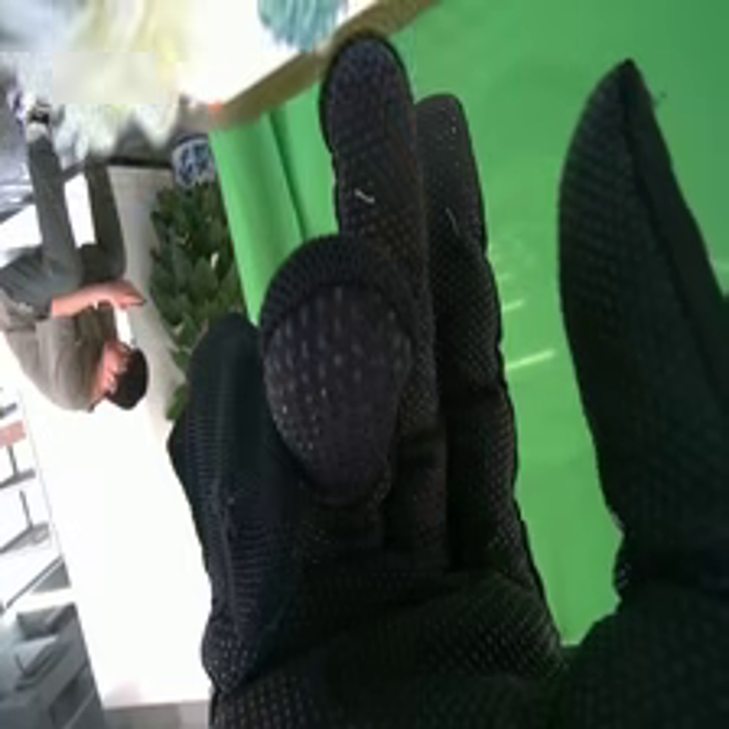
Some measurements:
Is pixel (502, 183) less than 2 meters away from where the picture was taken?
Yes
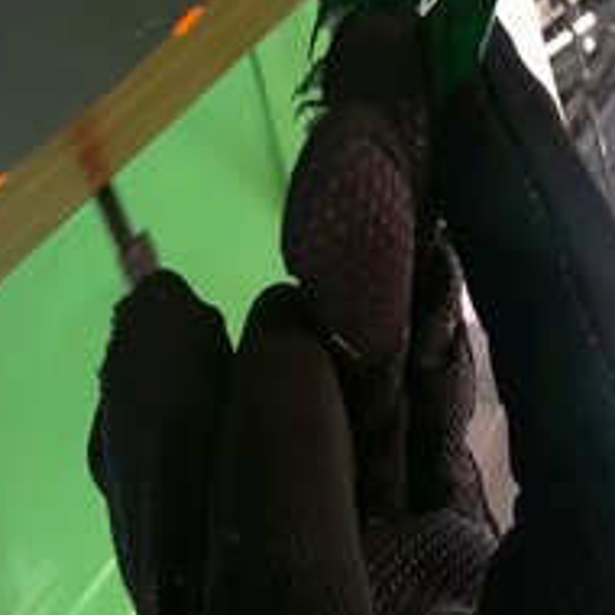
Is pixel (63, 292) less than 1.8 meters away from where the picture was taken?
Yes
